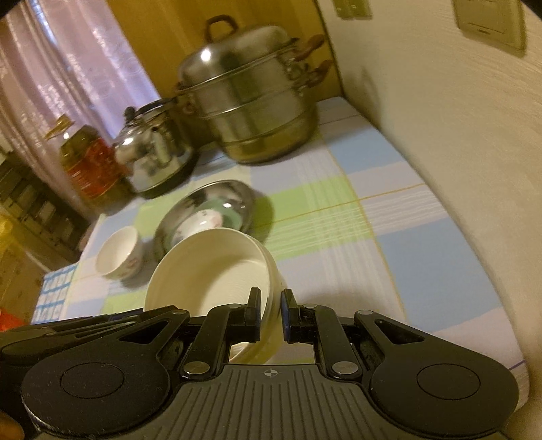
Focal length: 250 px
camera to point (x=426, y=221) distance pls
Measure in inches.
12.2 inches.
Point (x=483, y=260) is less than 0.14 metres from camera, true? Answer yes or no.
No.
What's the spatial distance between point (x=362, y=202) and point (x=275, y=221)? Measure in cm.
14.6 centimetres.
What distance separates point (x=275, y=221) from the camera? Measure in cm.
42.0 centimetres.
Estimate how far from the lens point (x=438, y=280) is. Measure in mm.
252 millimetres.
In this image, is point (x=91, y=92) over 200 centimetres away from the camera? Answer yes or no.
No.
